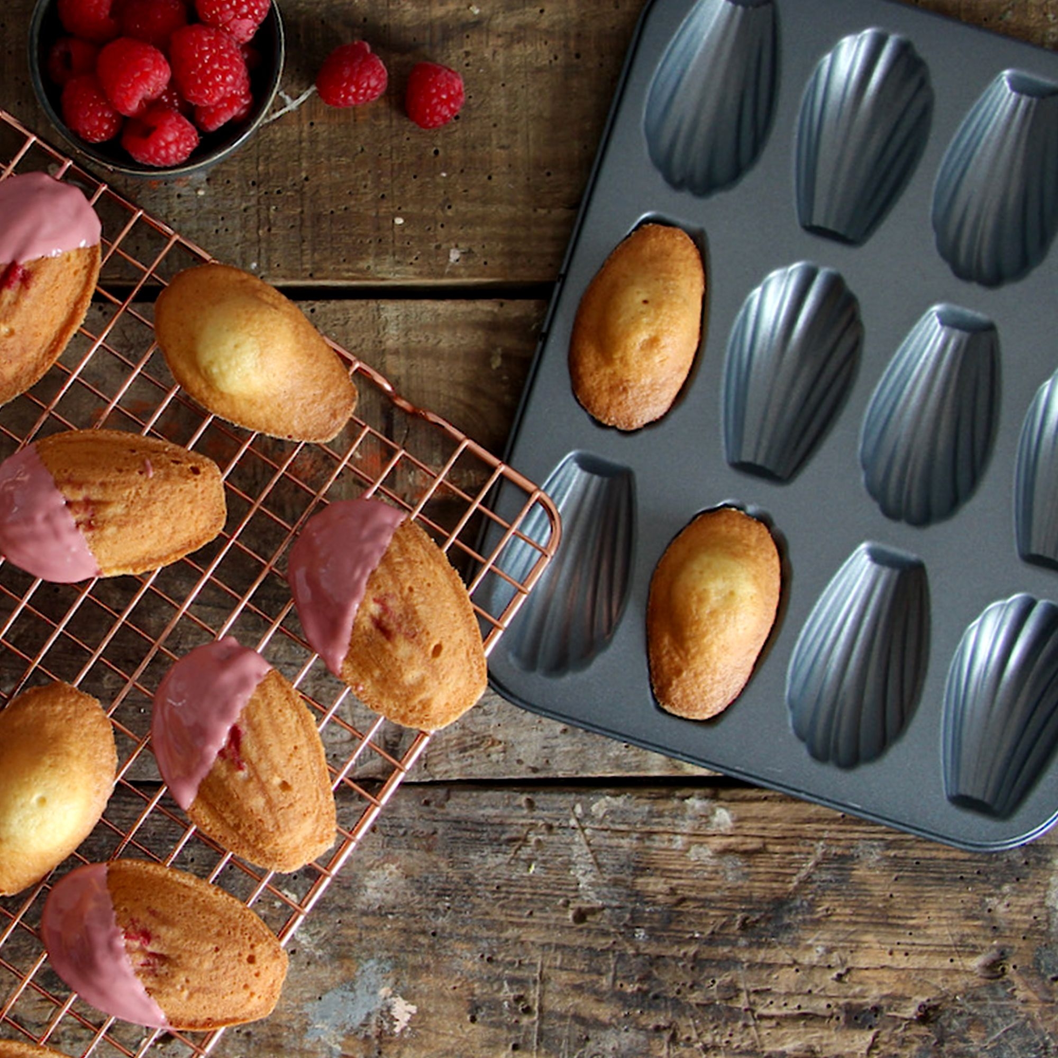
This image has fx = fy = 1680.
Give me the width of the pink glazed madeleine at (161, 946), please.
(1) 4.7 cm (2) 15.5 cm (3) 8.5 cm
1
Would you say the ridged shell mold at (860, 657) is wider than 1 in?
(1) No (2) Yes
2
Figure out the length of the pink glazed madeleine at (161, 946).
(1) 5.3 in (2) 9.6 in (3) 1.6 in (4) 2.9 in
4
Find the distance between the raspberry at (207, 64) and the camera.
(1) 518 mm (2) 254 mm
1
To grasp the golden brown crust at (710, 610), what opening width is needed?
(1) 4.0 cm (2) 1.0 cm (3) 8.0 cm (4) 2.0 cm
1
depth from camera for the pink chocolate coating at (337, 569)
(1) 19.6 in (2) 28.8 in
1
